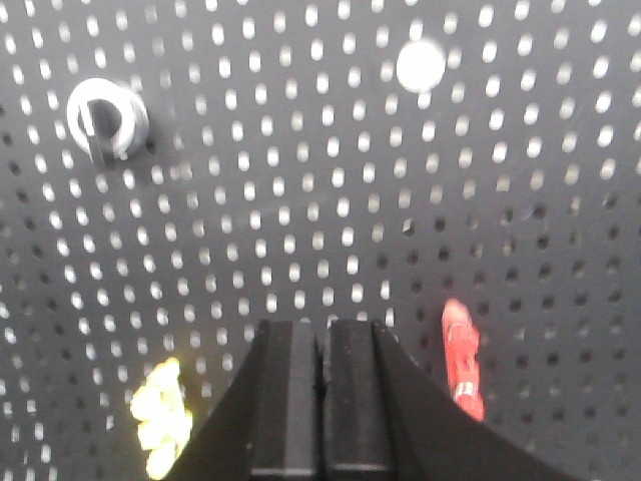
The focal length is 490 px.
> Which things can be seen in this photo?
A perforated dark panel, a round white fitting with a dark part, a plain white disc, a yellow bumpy object, a red elongated object and black gripper fingers are in view.
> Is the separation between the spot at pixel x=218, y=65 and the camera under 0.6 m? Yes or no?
yes
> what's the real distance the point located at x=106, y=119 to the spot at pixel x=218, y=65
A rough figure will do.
I'd say 0.06 m.
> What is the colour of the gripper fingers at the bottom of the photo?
Black.
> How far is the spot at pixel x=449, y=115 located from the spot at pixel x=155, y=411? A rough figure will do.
Around 0.22 m, point to point.
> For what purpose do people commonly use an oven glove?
People use an oven glove to protect their hands when handling hot cookware.
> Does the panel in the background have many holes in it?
Yes, the panel is covered with rows of holes.
